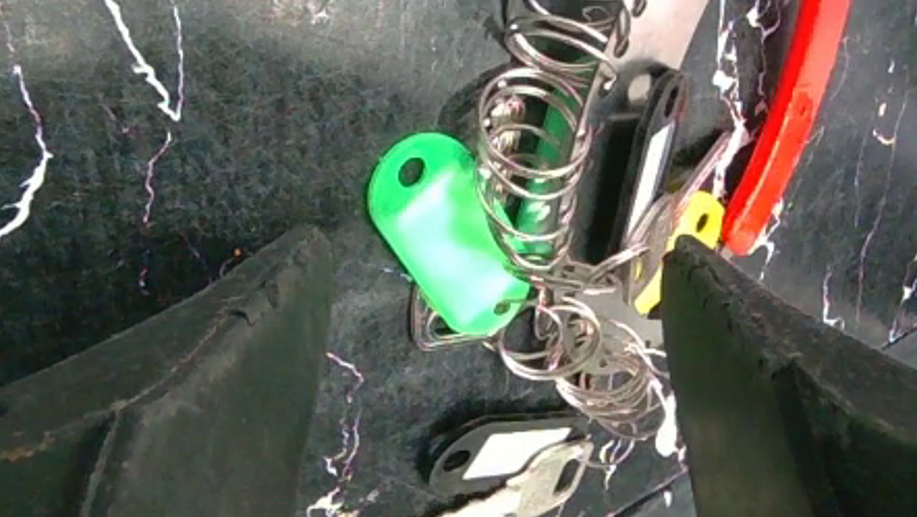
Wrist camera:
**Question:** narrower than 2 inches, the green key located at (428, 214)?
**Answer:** Yes

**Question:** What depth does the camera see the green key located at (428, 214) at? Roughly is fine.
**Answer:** Approx. 0.16 metres

